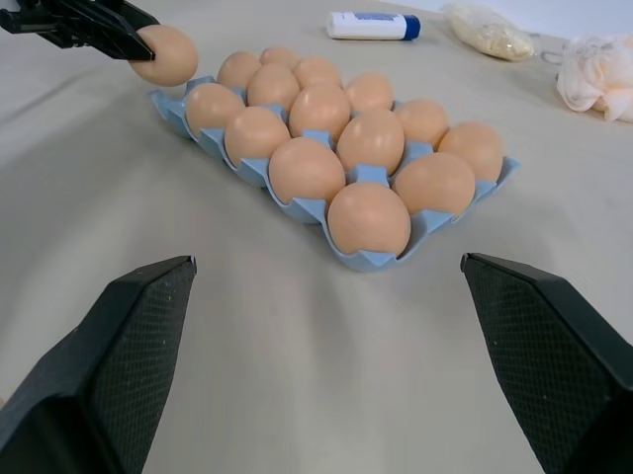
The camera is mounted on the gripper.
Please report the distance between the lens and the spot at pixel (52, 135). No need to be exact.

31 cm

Depth reading at the spot at pixel (494, 36)? No need to be exact.

51 cm

How far is the spot at pixel (141, 19) from me, looking through this camera? No need to be exact.

30 cm

Estimate the distance between the camera and the spot at pixel (364, 433). No need to be exact.

15 cm

I'd like the distance from the camera to the spot at pixel (538, 297). No need to be exact.

7 cm

Does the spot at pixel (622, 38) appear closer to the camera than the spot at pixel (369, 34) in this picture? (Y/N)

Y

